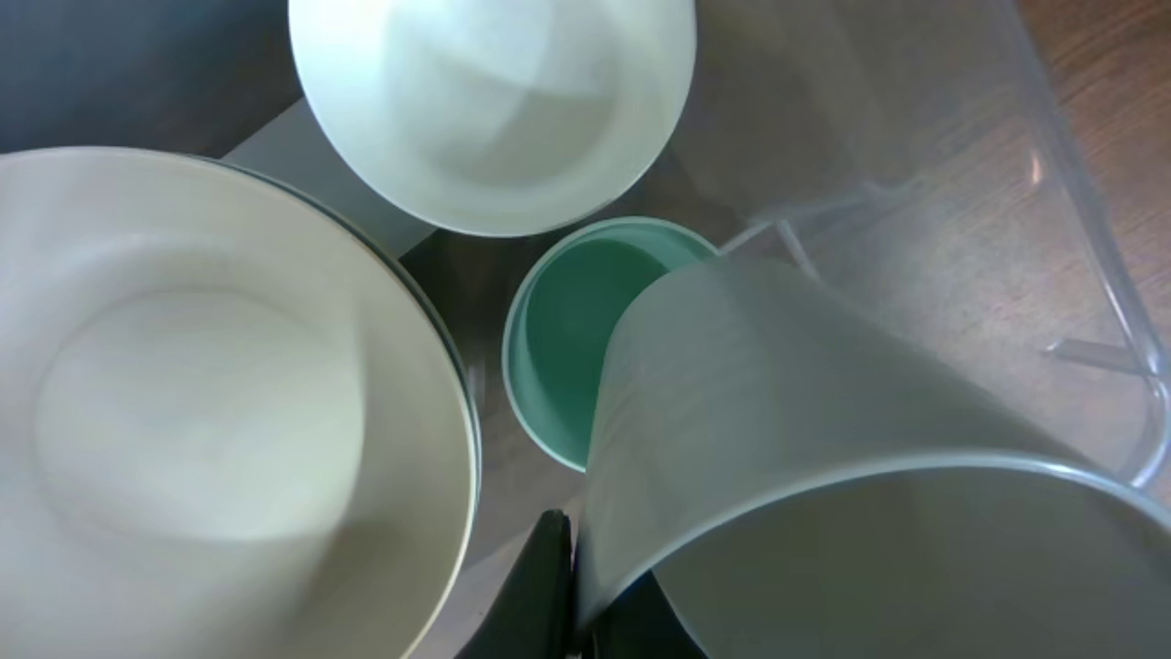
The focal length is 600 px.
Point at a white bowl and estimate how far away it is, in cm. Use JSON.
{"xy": [498, 107], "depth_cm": 22.3}
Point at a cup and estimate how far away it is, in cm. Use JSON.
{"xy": [608, 262], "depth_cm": 25.4}
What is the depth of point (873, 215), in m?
0.27
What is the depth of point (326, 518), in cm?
24.0
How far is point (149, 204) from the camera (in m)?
0.19
